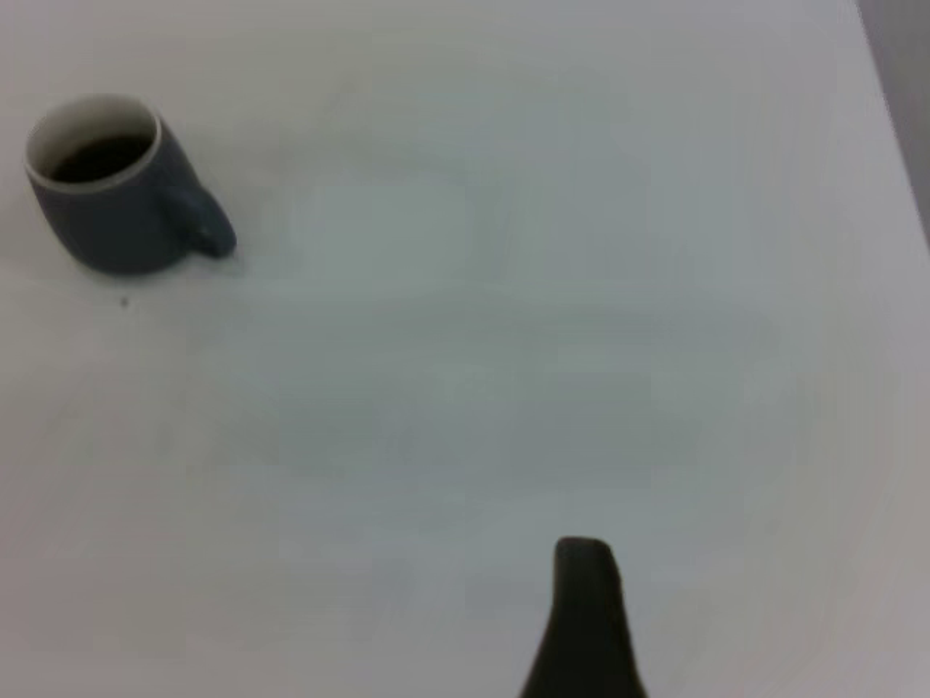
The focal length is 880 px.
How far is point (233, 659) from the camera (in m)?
0.46
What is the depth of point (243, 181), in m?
0.62
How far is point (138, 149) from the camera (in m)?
0.56
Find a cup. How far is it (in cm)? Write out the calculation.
Position in the image: (115, 205)
Opposite edges: (56, 237), (185, 154)
Size in the image = √((185 − 56)² + (237 − 154)²) = 153 px
Real size ≈ 9.7 cm
Depth = focal length × real size ÷ size in the image = 880 × 9.7 ÷ 153 = 55.8 cm
